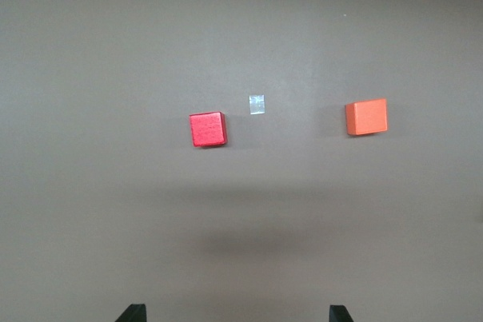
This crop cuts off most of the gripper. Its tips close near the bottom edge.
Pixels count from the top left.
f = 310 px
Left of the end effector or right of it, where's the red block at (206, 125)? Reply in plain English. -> Should be left.
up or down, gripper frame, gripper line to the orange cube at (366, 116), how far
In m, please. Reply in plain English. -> Looks like 0.156 metres up.
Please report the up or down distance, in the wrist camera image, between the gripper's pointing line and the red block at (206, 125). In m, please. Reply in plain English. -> You need 0.141 metres up.
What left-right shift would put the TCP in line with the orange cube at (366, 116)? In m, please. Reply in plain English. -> From here, 0.175 metres to the right.
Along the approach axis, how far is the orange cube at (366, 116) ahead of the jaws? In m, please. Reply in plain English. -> 0.324 metres.
